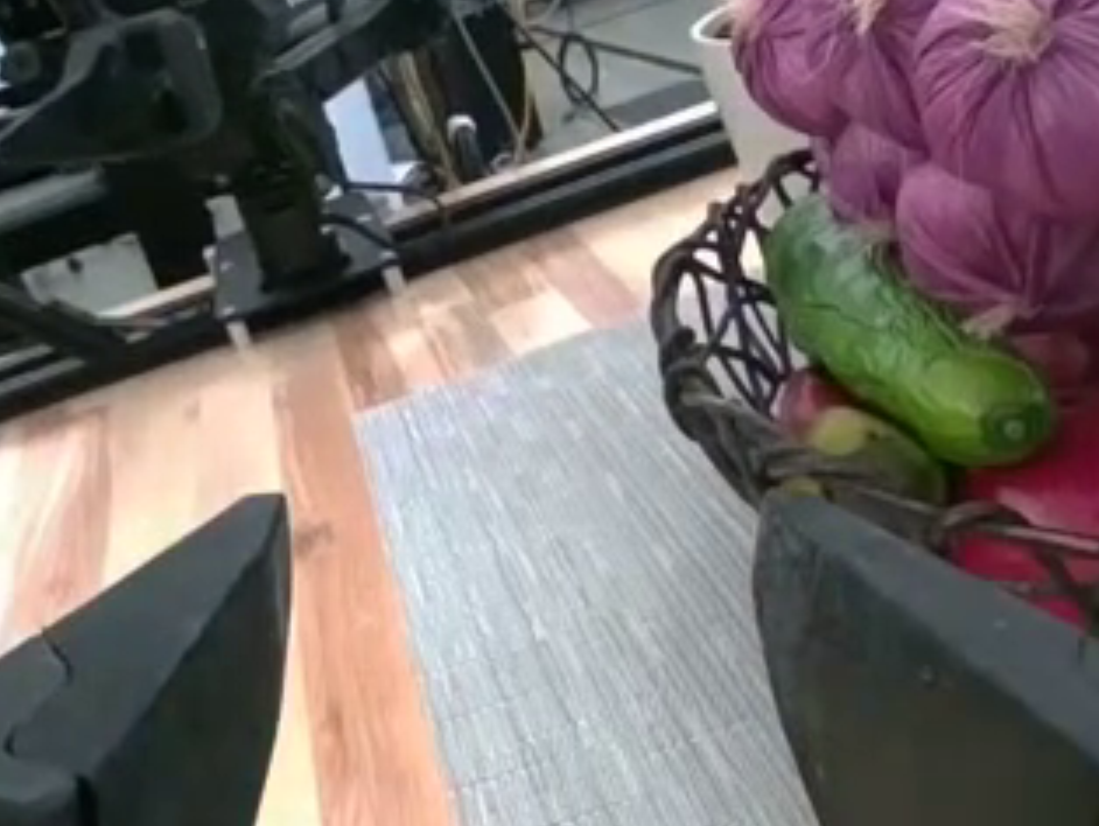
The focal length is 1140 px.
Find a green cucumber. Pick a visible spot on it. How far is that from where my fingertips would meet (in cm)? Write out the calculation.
Where the fingertips would meet: pixel (517, 540), depth ≈ 10.9 cm
Green cucumber: pixel (887, 337), depth ≈ 26.5 cm
Ahead = object depth − fingertip depth = 26.5 − 10.9 = 15.6 cm
Right of the fingertips ≈ 10.2 cm
Down from the fingertips ≈ -2.1 cm
Straight-line distance = √(ahead² + right² + down²) = √(15.6² + 10.2² + (-2.1)²) = 18.8 cm
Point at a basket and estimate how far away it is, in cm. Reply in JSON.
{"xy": [925, 512], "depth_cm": 21.7}
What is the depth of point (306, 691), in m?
0.388
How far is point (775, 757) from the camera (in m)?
0.298
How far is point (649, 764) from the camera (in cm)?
31.0
